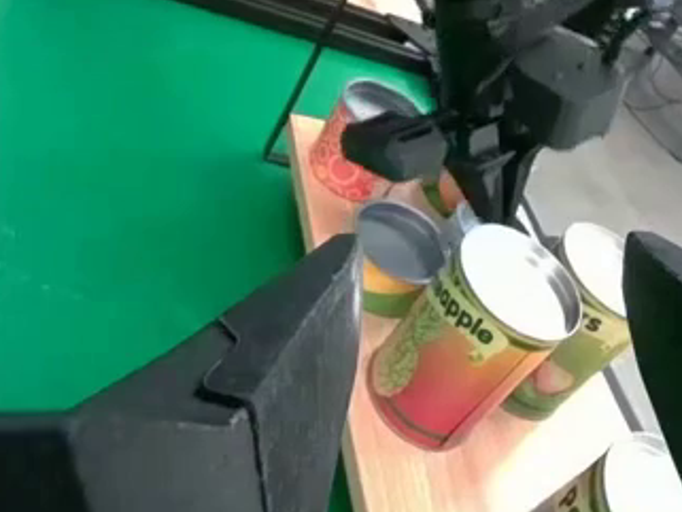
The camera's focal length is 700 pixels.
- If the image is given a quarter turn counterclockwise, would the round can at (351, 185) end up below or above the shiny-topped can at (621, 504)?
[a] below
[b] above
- [a] below
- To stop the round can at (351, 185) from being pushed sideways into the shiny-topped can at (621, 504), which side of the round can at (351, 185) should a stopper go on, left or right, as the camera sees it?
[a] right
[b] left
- [a] right
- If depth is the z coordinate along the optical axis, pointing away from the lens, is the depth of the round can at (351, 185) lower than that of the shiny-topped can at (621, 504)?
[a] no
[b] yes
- [a] no
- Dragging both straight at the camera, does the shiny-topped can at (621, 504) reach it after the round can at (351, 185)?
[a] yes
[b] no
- [b] no
